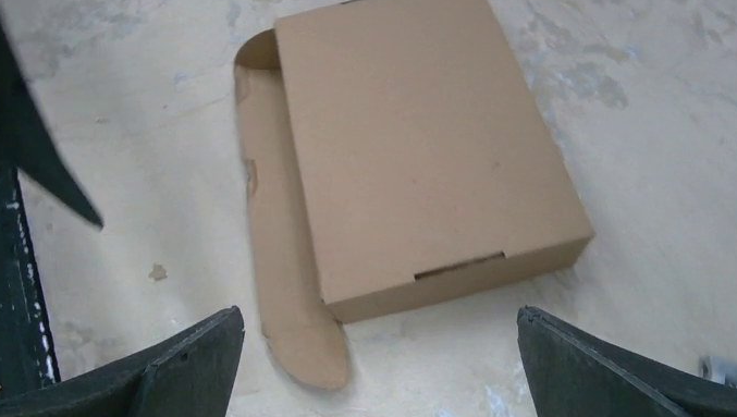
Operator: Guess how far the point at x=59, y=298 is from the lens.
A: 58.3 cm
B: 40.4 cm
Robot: B
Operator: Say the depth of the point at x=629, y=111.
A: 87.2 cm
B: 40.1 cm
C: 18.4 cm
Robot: B
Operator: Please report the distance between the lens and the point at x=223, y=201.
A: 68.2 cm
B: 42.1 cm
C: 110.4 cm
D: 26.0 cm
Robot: B
